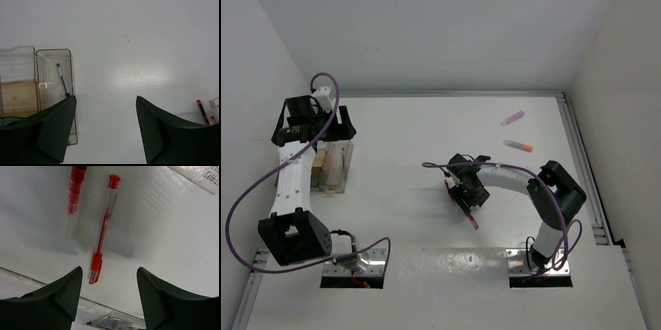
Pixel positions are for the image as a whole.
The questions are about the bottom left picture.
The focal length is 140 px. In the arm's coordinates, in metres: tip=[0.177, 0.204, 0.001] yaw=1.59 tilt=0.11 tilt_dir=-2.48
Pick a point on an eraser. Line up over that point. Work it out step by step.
Eraser: pixel (197, 176)
Spot straight below the gripper: (110, 256)
Gap right in the image ~ 0.056 m
Gap up in the image ~ 0.094 m
Image right, in the arm's axes = (cos(yaw), sin(yaw)) = (cos(1.59), sin(1.59)) = (-0.019, 1.000)
Image up, in the arm's axes = (-sin(yaw), cos(yaw)) = (-1.000, -0.019)
Move = gap right * image right + gap up * image up = 0.056 * (-0.019, 1.000) + 0.094 * (-1.000, -0.019) = (-0.095, 0.054) m
Target = tip + move = (0.177, 0.204) + (-0.095, 0.054) = (0.082, 0.258) m
Distance to move = sqrt((-0.095)**2 + 0.054**2) = 0.109 m
Lined up before moving (within 0.02 m)? 0.109 >= 0.02, so no
